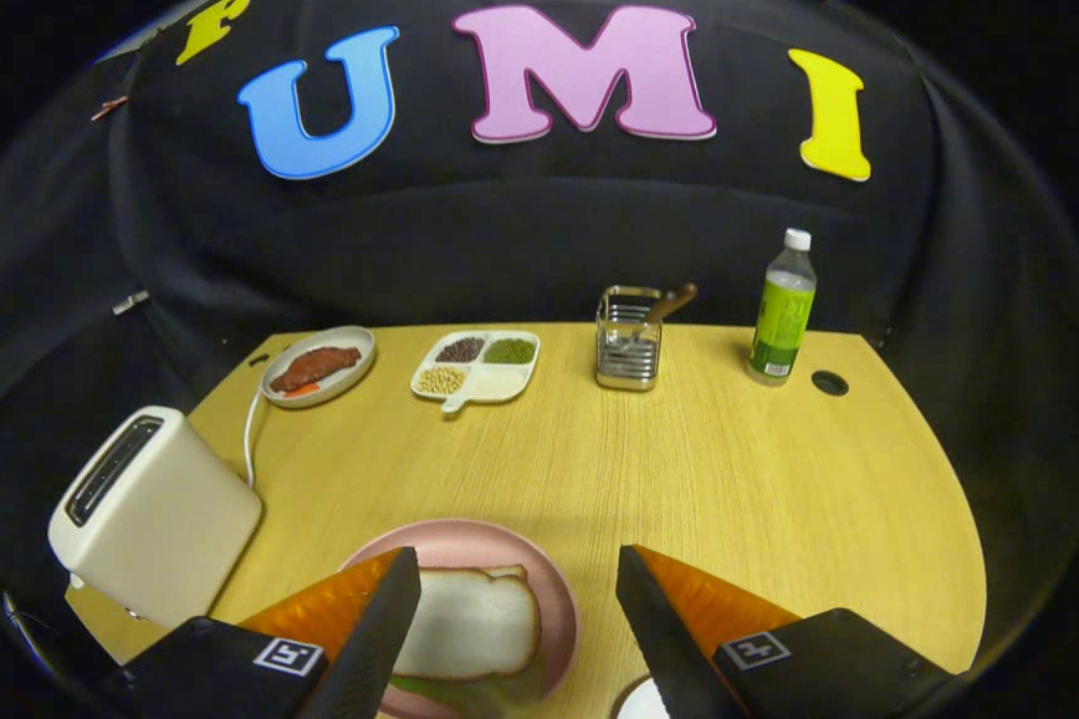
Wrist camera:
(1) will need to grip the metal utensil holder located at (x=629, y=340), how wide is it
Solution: 0.073 m.
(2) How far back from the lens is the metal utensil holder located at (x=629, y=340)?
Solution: 0.439 m.
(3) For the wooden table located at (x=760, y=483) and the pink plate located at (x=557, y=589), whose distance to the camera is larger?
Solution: The wooden table.
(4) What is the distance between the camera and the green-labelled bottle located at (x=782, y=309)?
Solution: 0.371 m.
